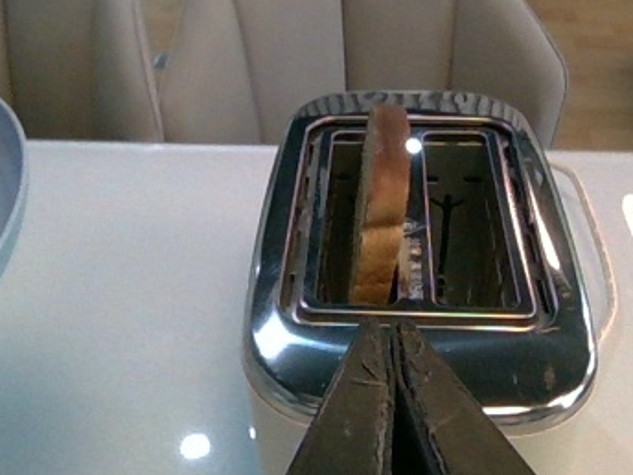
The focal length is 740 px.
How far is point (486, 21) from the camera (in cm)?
90.1
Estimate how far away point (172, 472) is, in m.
0.466
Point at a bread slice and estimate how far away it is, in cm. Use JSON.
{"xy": [381, 207], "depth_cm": 33.6}
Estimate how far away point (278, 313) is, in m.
0.315
